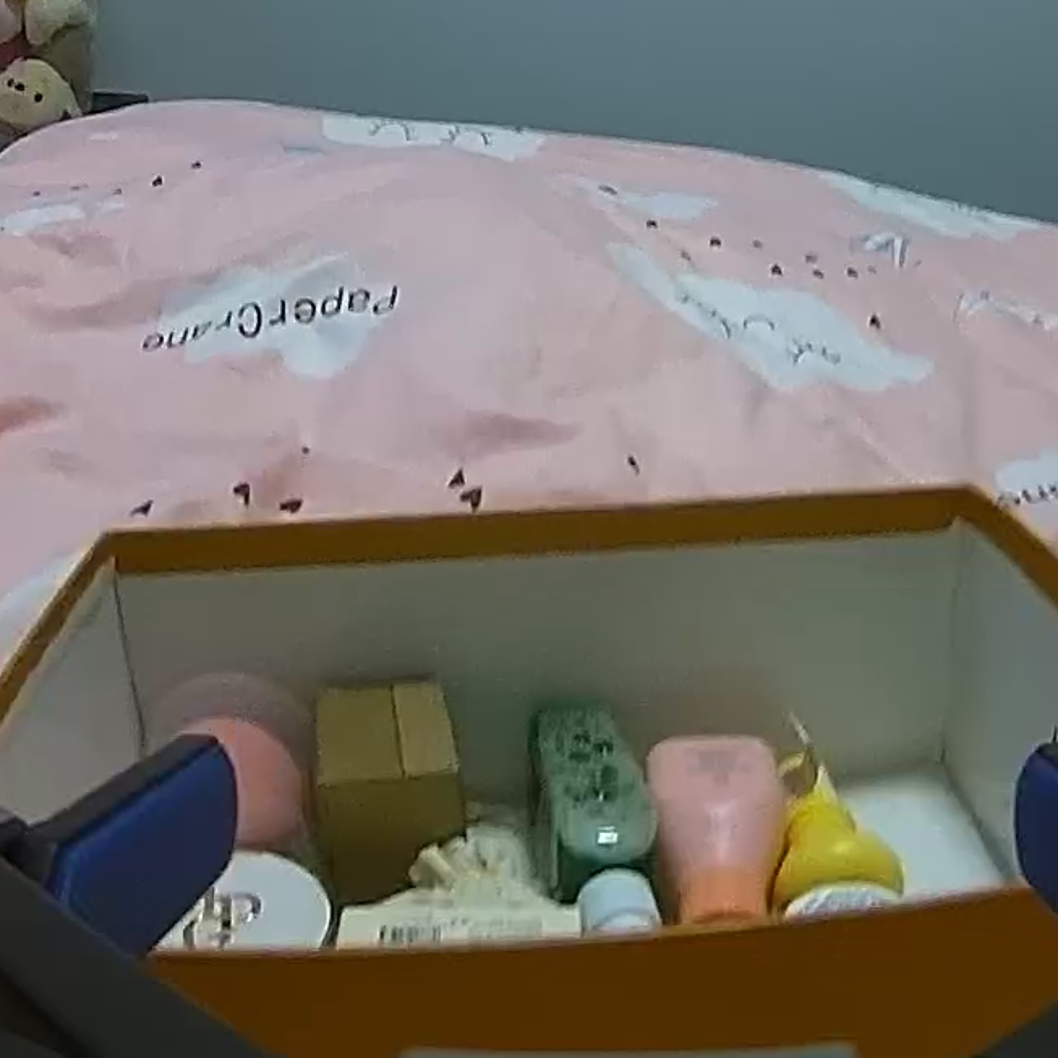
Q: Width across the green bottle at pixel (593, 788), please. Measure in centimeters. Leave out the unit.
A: 3.4
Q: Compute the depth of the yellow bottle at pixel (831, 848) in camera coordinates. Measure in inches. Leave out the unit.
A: 13.5
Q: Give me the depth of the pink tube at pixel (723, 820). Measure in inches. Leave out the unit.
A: 13.8
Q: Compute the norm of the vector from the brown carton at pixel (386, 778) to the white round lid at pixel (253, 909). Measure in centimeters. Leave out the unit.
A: 5.5
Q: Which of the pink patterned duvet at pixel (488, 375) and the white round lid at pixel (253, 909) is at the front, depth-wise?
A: white round lid
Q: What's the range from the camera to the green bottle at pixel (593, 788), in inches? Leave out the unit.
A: 14.1
